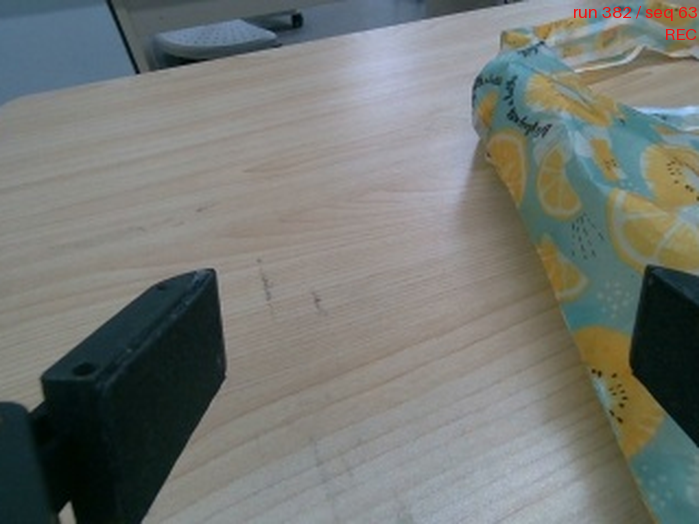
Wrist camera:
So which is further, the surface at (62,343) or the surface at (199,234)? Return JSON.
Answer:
{"estimate": "surface at (199,234)"}
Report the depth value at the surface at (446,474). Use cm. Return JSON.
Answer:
{"estimate_cm": 16.3}
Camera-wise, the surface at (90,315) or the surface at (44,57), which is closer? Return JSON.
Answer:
{"estimate": "surface at (90,315)"}
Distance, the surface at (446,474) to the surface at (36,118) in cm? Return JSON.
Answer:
{"estimate_cm": 38.5}
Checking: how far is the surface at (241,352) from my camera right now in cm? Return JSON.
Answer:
{"estimate_cm": 20.6}
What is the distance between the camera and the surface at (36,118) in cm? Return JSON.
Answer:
{"estimate_cm": 37.0}
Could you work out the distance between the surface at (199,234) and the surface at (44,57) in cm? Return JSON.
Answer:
{"estimate_cm": 117.8}
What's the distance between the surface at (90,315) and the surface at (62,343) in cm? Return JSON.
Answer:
{"estimate_cm": 1.7}
